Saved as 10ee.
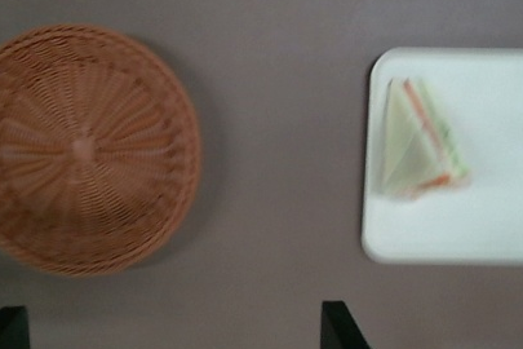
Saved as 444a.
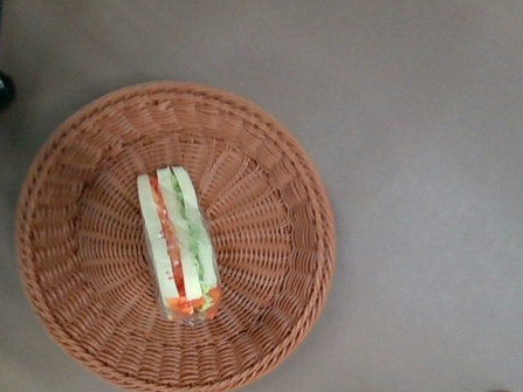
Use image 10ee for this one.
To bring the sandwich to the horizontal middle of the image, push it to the left.
